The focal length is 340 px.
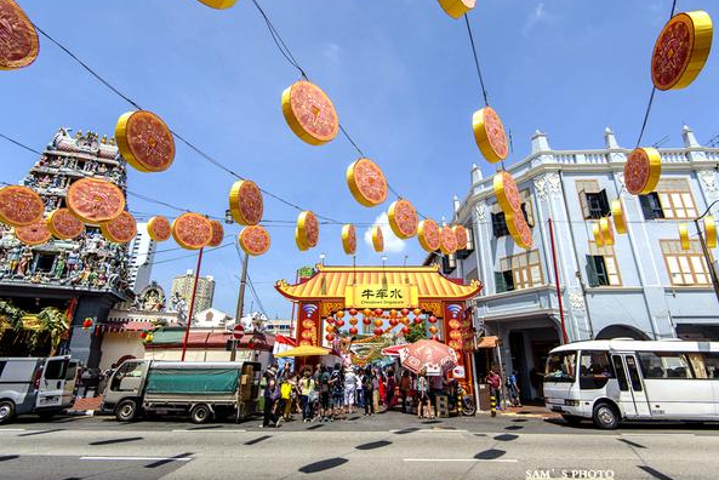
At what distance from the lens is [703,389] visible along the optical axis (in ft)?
34.6

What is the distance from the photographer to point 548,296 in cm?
1766

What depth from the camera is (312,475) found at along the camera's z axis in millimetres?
5803

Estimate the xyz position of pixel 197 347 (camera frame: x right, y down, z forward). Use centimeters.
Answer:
(-992, 660, 2108)

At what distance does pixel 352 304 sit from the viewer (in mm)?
18422

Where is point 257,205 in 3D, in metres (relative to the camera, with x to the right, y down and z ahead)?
(-2.94, -0.99, 10.01)

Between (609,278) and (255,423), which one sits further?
(609,278)

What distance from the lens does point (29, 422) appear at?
42.6 ft

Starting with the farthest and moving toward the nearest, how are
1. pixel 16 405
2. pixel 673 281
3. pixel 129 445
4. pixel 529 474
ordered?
pixel 673 281 → pixel 16 405 → pixel 129 445 → pixel 529 474

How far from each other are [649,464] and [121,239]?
50.3ft

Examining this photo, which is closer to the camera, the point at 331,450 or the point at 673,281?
the point at 331,450

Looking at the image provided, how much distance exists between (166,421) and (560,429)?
1354 cm

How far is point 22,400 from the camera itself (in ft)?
41.7

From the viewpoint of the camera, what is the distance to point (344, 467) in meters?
6.29

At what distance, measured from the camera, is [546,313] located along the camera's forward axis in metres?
17.5

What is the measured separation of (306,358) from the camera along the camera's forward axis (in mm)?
17461

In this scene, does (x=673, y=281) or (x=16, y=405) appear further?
(x=673, y=281)

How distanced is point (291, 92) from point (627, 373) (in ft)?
42.7

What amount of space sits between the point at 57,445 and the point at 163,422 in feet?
13.6

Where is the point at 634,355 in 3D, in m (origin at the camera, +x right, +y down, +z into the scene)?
(9.16, 3.85, 10.94)

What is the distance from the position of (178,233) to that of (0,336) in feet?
57.1

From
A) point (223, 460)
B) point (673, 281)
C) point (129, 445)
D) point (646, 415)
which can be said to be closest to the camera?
point (223, 460)

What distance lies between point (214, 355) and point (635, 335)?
2381cm
